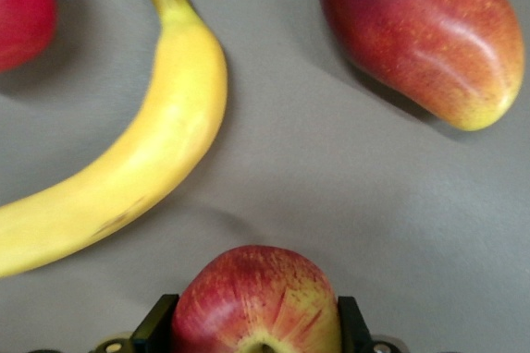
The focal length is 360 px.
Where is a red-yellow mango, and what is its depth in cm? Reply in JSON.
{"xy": [426, 37], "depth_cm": 15.7}
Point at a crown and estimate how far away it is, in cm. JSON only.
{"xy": [9, 7], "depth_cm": 14.9}
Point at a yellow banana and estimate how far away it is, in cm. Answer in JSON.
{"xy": [120, 175], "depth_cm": 17.1}
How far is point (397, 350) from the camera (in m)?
0.112
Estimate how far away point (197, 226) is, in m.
0.213
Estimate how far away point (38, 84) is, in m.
0.199
